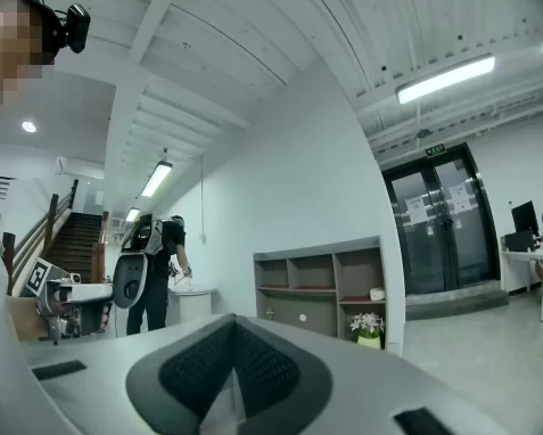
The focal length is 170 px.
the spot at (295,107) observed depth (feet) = 4.5
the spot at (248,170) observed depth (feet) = 5.4
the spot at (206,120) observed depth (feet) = 5.6
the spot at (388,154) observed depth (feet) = 8.8
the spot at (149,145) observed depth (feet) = 5.9
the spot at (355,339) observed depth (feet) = 2.7
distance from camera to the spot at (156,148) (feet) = 6.2
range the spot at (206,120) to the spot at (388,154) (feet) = 9.6
